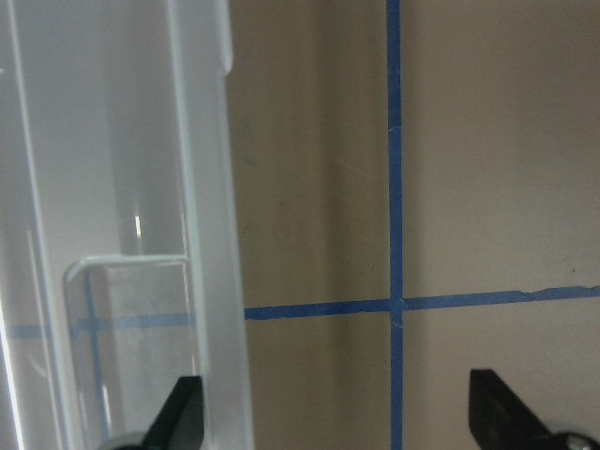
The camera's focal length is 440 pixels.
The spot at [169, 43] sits 11.9 inches from the camera.
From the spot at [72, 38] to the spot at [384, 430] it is 14.8 inches.
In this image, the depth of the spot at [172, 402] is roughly 4.9 inches.
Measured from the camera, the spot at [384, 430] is 14.1 inches away.
